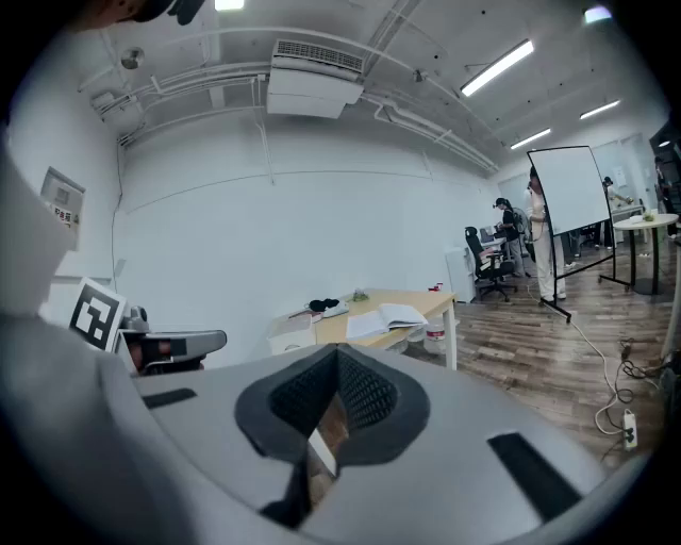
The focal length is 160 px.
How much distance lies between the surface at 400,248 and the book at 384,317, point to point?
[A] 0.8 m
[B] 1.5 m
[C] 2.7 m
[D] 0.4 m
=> [B] 1.5 m
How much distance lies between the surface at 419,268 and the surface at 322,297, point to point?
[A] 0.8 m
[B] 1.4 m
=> [B] 1.4 m
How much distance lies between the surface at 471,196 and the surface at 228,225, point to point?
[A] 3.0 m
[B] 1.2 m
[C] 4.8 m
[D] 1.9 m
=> [C] 4.8 m
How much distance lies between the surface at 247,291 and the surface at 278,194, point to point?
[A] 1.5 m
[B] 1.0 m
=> [B] 1.0 m
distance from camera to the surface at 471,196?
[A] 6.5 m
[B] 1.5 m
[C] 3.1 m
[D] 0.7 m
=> [C] 3.1 m
